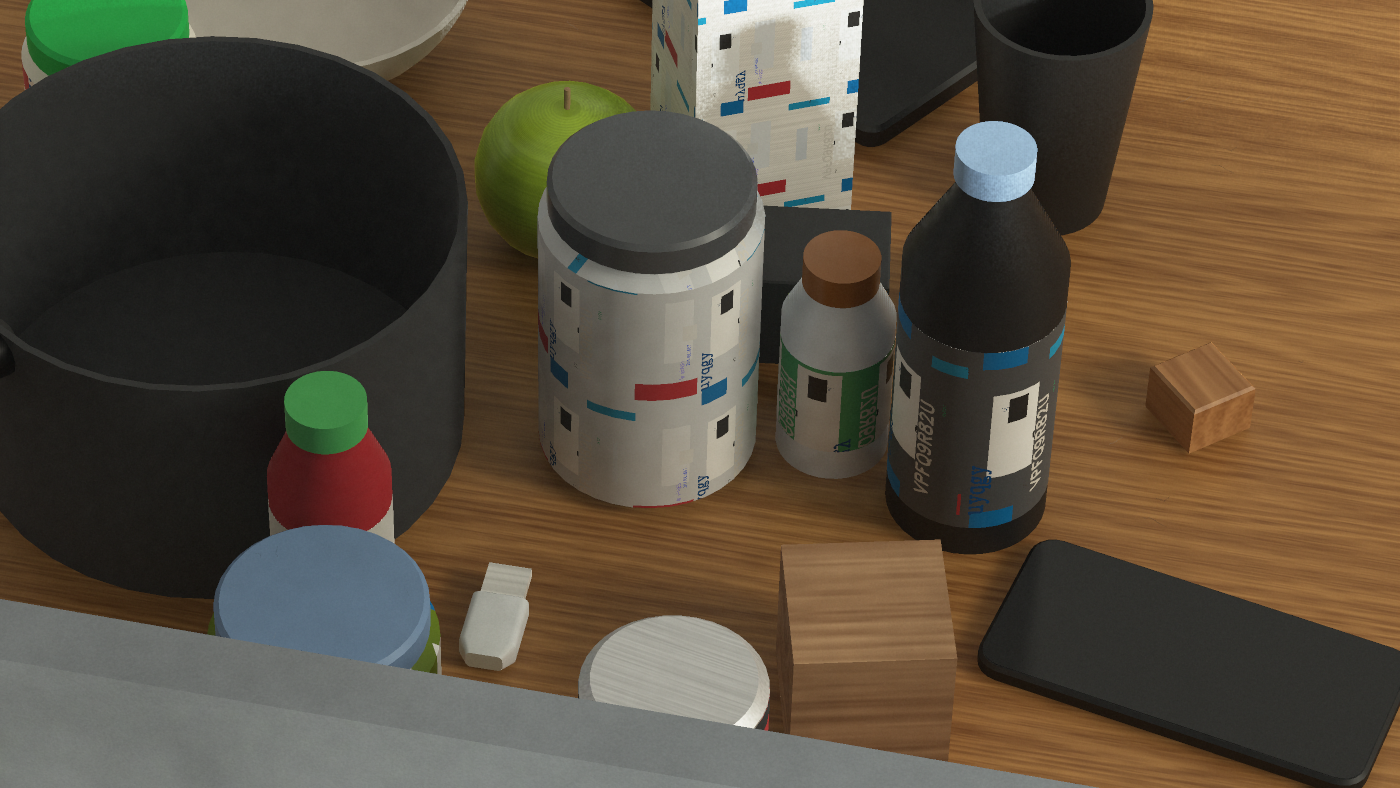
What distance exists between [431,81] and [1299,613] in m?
0.460

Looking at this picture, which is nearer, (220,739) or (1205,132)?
(220,739)

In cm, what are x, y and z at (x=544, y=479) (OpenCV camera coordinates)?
(-6.1, 3.4, 183.3)

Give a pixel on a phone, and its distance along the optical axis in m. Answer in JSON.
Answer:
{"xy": [1194, 665], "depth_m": 1.759}

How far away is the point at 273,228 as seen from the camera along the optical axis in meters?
1.906

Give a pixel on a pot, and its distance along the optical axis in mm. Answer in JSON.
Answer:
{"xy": [211, 279], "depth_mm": 1904}

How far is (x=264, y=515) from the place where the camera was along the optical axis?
175.5 cm

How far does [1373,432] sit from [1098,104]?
17.2cm

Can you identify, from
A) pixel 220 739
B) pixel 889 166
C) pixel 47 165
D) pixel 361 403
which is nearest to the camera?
pixel 220 739

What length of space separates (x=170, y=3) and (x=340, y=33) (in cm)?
14.4

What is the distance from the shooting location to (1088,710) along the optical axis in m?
1.750

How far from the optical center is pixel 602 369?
1767 millimetres

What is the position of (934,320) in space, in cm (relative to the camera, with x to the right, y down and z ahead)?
(8.7, -2.7, 173.0)

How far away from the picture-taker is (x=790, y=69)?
1850 millimetres

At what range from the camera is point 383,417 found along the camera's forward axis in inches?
69.03

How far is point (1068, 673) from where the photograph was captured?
5.758 ft

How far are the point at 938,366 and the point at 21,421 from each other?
0.345 meters

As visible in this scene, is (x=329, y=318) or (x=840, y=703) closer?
(x=840, y=703)

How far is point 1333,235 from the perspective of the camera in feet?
6.377
